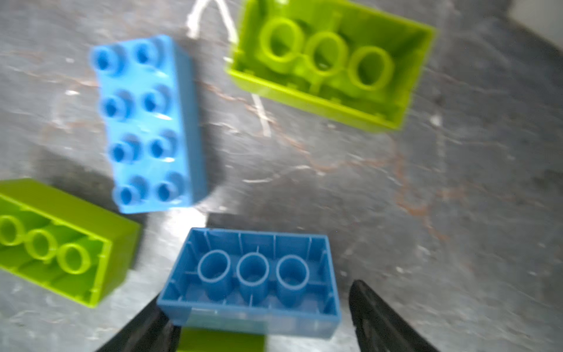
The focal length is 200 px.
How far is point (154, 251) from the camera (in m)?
0.106
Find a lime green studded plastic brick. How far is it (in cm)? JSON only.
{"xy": [329, 56], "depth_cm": 7.4}
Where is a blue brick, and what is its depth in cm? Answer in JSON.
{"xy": [143, 69], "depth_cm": 7.7}
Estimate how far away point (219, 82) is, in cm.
9.3
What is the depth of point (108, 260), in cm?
8.5
